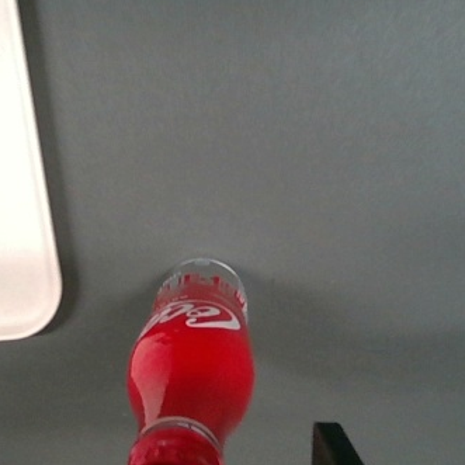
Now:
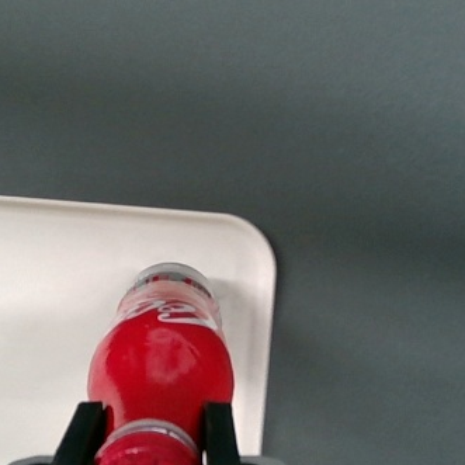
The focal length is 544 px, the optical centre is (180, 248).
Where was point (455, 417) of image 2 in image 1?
[239, 21]
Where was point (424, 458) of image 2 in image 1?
[212, 76]
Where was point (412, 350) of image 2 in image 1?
out of view
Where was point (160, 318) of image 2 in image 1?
moved
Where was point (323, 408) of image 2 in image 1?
[91, 43]
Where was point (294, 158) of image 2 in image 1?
out of view
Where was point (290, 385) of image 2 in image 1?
[49, 26]
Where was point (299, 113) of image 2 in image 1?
out of view
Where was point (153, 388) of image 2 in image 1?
moved
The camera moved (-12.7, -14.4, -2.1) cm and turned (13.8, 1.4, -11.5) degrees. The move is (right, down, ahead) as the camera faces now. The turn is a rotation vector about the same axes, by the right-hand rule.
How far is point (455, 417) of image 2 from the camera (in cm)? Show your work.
In image 1: (239, 21)
Lens distortion: small
Corrected for the turn = (239, 21) rotated by (-13.8, -1.4, 11.5) degrees = (251, 177)
Disparity in y = 177 − 417 = -240 px
Pixels from centre = 177 − 248 = -71 px
Depth = (focal length × move down − pixels from centre × move ahead) ÷ disparity = (544 × (-14.4) − (-71) × (-2.1)) ÷ (-240) = (-7833.6 − 149.1) ÷ (-240) = -7982.7 ÷ (-240) = 33.3 cm
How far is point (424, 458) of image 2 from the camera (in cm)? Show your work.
In image 1: (212, 76)
Lens distortion: small
Corrected for the turn = (212, 76) rotated by (-13.8, -1.4, 11.5) degrees = (217, 220)
Disparity in y = 220 − 458 = -238 px
Pixels from centre = 220 − 248 = -28 px
Depth = (focal length × move down − pixels from centre × move ahead) ÷ disparity = (544 × (-14.4) − (-28) × (-2.1)) ÷ (-238) = (-7833.6 − 58.8) ÷ (-238) = -7892.4 ÷ (-238) = 33.2 cm
